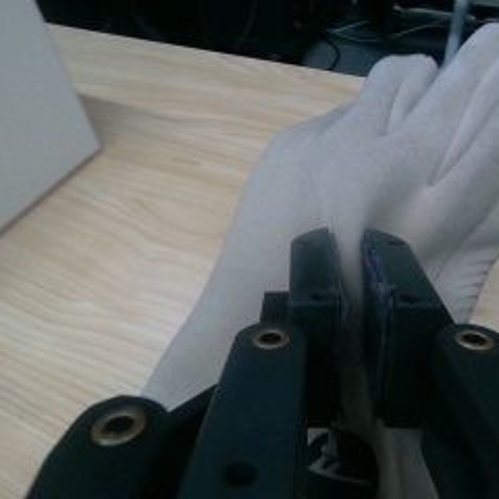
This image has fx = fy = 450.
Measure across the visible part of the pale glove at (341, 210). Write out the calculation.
True size: about 7.8 cm
Endpoints: (258, 168), (484, 284)
Size in pixels = sqrt((484 - 258)^2 + (284 - 168)^2) = 254 px
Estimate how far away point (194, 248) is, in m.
0.327
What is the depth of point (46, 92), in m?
0.345
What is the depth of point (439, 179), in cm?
12.6
